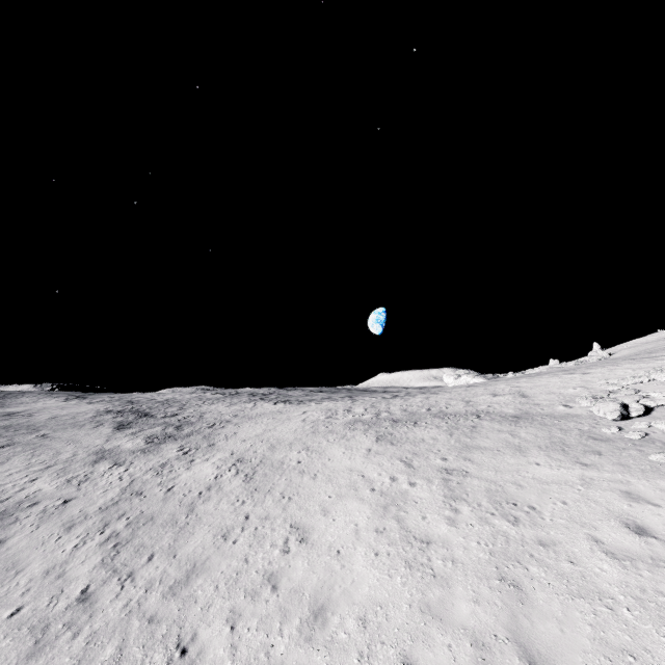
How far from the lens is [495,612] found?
20.8 ft

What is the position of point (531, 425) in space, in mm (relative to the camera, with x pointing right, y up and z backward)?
(8991, -4202, -15023)

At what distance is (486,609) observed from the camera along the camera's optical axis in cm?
644

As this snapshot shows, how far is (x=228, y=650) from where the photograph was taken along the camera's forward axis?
6.70m

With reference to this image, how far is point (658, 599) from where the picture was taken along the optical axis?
588 centimetres

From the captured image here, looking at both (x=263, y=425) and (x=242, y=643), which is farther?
(x=263, y=425)

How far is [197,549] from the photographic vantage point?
1035 centimetres

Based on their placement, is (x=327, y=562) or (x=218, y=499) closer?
(x=327, y=562)

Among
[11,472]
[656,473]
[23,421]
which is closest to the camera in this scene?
[656,473]

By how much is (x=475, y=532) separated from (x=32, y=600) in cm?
1210

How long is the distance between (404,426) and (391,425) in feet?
3.62

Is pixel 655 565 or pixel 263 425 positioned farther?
pixel 263 425

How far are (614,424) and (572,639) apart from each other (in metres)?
10.3

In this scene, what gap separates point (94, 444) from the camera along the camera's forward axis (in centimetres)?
2569

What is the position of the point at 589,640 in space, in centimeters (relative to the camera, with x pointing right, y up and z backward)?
(423, -507, -547)

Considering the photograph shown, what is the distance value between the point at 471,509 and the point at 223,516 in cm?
853

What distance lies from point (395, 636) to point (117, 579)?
8.09 meters

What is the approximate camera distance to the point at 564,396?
1822 cm

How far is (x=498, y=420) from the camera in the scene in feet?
55.5

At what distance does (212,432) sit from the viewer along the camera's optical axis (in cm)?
2658

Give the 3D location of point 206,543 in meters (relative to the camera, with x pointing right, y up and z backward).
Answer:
(-4.01, -6.72, -10.57)

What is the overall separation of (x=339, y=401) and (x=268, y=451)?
2124 centimetres

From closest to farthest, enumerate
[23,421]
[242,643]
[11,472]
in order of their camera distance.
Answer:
[242,643]
[11,472]
[23,421]
